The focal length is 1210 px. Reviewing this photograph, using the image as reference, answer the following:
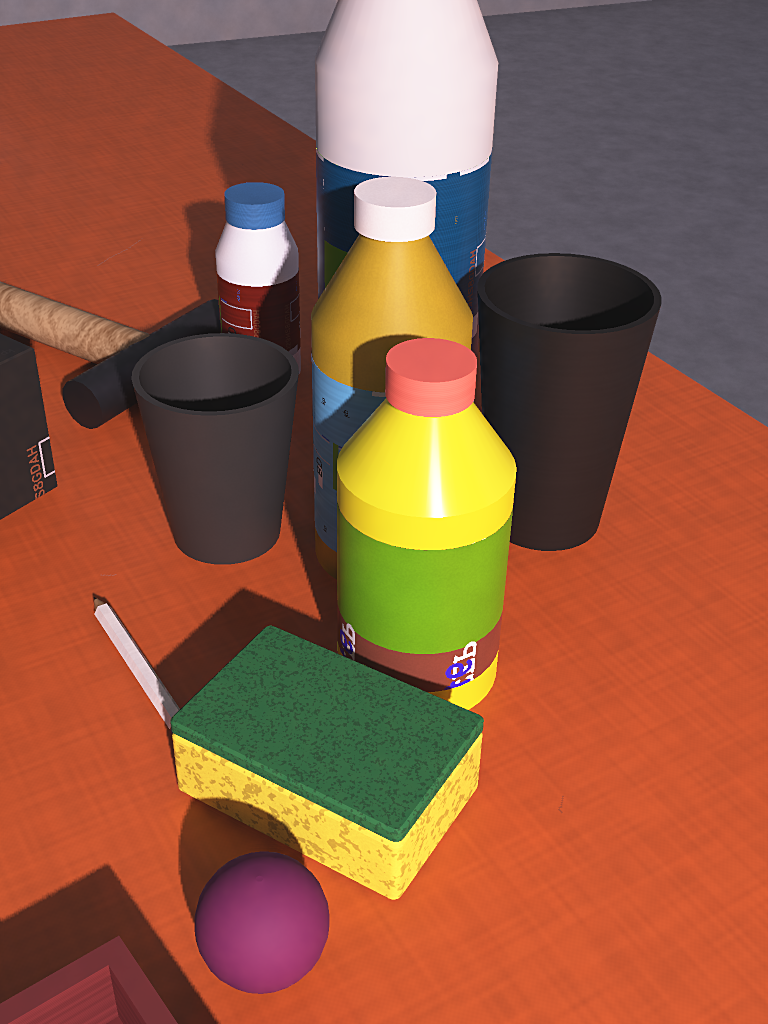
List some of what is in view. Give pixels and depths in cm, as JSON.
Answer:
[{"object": "sponge", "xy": [329, 757], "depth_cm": 39.1}, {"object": "ball", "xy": [261, 922], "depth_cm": 33.9}]

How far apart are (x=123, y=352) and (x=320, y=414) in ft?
0.61

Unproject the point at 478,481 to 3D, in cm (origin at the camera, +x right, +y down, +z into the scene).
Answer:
(3.1, -1.0, 40.2)

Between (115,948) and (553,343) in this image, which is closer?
(115,948)

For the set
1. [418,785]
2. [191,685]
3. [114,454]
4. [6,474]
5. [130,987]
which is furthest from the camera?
[114,454]

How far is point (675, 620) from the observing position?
0.50m

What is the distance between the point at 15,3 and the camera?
141.20 inches

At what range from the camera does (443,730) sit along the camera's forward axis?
401 millimetres

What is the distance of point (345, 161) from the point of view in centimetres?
49.7

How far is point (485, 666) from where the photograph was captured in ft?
1.48

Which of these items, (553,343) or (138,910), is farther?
(553,343)

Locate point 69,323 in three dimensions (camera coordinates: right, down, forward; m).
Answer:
(-0.170, -0.102, 0.655)

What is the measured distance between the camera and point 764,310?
239.7 centimetres

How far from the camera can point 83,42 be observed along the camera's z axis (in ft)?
3.87

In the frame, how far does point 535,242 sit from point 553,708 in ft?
7.54

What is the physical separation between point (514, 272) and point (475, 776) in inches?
8.62

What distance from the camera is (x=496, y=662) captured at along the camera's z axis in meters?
0.47

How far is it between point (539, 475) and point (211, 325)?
9.22 inches
